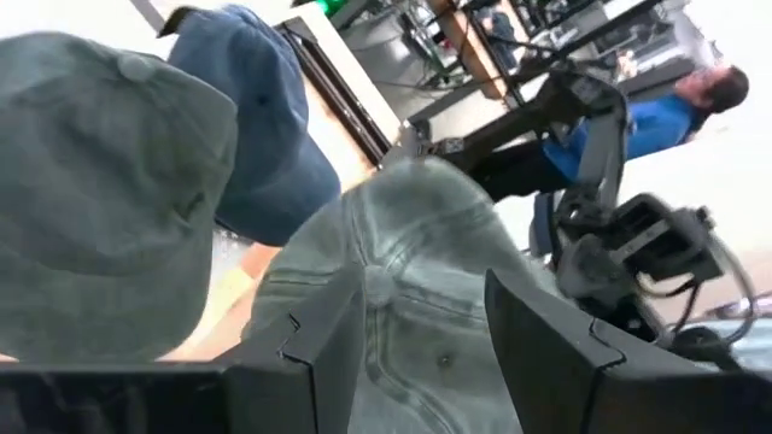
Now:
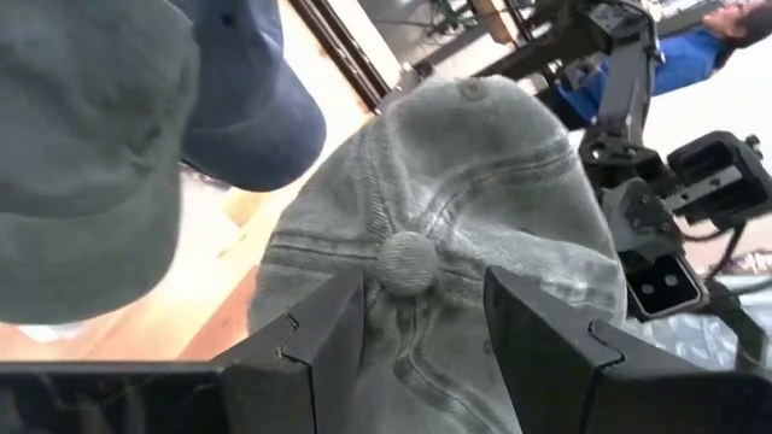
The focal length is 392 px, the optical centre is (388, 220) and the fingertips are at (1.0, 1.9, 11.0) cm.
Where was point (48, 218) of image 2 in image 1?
[108, 276]
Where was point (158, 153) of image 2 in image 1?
[200, 217]
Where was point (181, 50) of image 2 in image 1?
[228, 131]
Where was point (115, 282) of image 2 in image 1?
[152, 333]
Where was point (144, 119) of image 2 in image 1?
[191, 189]
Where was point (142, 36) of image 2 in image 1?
[199, 121]
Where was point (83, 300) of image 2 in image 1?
[124, 351]
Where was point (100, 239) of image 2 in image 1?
[148, 294]
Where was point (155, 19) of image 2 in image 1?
[212, 108]
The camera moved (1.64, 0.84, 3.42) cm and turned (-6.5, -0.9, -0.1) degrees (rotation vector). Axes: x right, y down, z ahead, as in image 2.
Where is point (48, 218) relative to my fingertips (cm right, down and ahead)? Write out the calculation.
Same point in image 1: (108, 276)
Lens distortion: small
Corrected for the turn = (108, 276) rotated by (6.5, 0.9, 0.1) degrees = (120, 230)
Parallax in x = 120 - 48 = 72 px
Pixels from centre = 120 - 388 = -268 px
Depth = (focal length * move right - pixels from centre * move ahead) / parallax = (392 * 1.64 - (-268) * 3.42) / 72 = (642.88 - (-916.56)) / 72 = 1559.44 / 72 = 21.7 cm
Right of the camera: about -19.1 cm
Down from the camera: about -0.1 cm
From the fingertips = (right, down, depth) - fingertips = (-19.1, -0.1, 21.7) - (1.0, 1.9, 11.0) = (-20.1, -2.0, 10.7) cm
Between the fingers? no
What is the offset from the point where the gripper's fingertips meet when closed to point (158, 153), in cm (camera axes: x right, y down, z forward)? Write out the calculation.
Same point in image 1: (200, 217)
Lens distortion: small
Corrected for the turn = (200, 217) rotated by (6.5, 0.9, 0.1) degrees = (206, 172)
Parallax in x = 206 - 158 = 48 px
Pixels from centre = 206 - 388 = -182 px
Depth = (focal length * move right - pixels from centre * move ahead) / parallax = (392 * 1.64 - (-182) * 3.42) / 48 = (642.88 - (-622.44)) / 48 = 1265.32 / 48 = 26.4 cm
Right of the camera: about -15.7 cm
Down from the camera: about -4.5 cm
From the fingertips = (right, down, depth) - fingertips = (-15.7, -4.5, 26.4) - (1.0, 1.9, 11.0) = (-16.7, -6.4, 15.4) cm
Between the fingers? no
